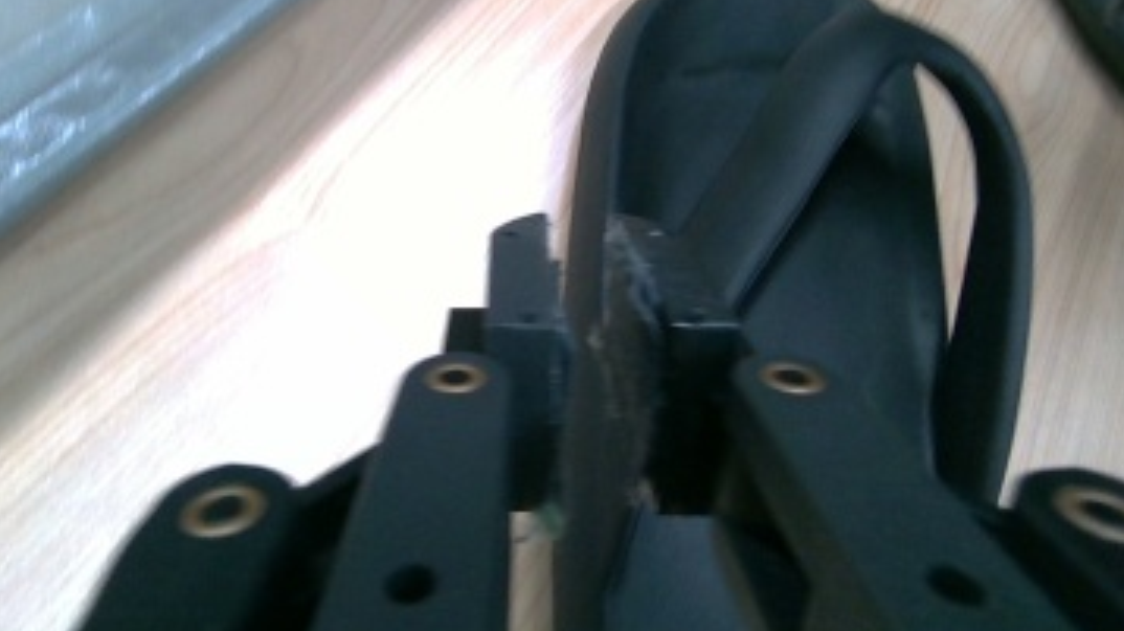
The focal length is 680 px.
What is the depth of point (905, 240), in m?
0.23
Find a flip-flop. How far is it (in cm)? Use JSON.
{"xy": [755, 136], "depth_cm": 17.0}
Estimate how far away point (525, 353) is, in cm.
8.0
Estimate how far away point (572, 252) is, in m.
0.19
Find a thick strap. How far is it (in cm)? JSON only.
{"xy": [864, 45], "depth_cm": 17.5}
